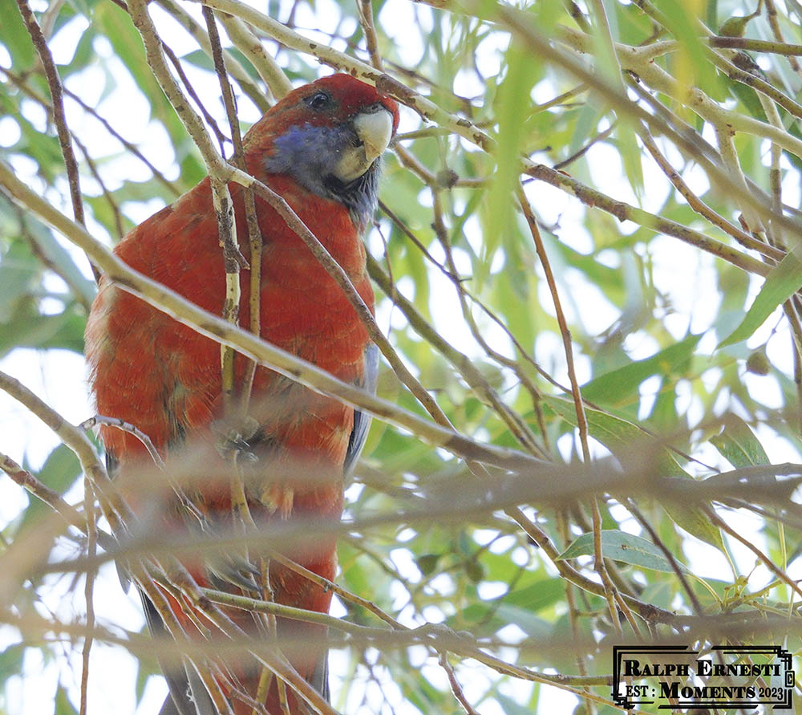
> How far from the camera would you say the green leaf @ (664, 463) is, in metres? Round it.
0.45 m.
